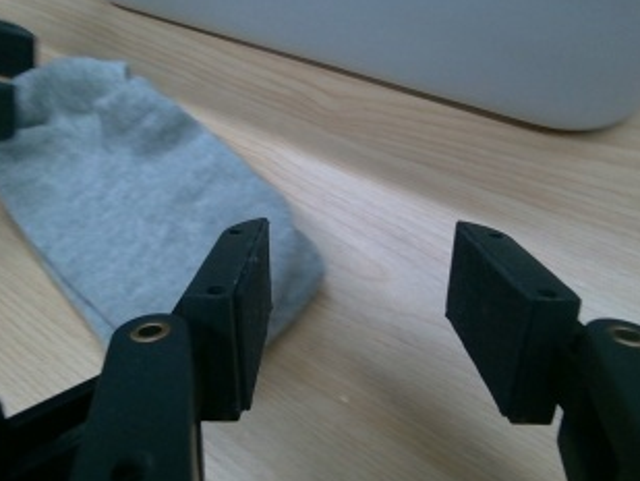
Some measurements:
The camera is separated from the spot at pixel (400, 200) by 16 cm.
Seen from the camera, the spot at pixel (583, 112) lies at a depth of 15 cm.
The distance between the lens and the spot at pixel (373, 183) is 17 cm.
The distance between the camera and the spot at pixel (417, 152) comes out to 17 cm.
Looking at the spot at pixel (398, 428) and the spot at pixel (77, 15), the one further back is the spot at pixel (77, 15).
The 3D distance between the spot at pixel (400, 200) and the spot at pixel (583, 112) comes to 7 cm.
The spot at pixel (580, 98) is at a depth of 15 cm.
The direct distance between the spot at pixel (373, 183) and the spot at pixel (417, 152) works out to 2 cm.
